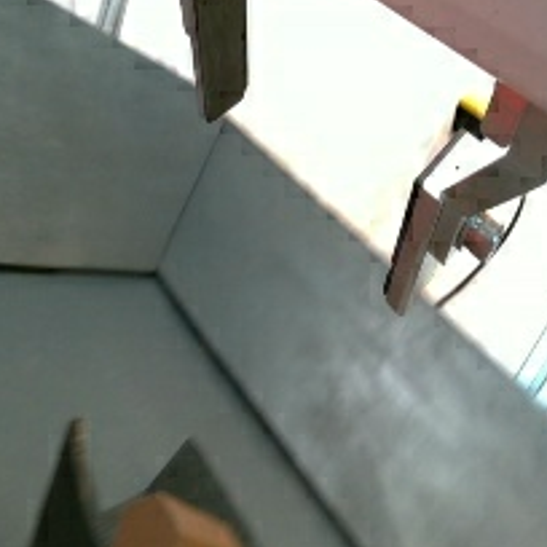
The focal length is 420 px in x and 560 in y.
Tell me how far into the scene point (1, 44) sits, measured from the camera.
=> 0.377 metres
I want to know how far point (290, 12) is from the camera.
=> 0.707 metres
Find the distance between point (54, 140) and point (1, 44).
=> 0.074 metres
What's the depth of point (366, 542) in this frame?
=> 0.354 metres
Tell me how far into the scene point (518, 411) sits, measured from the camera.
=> 0.398 metres
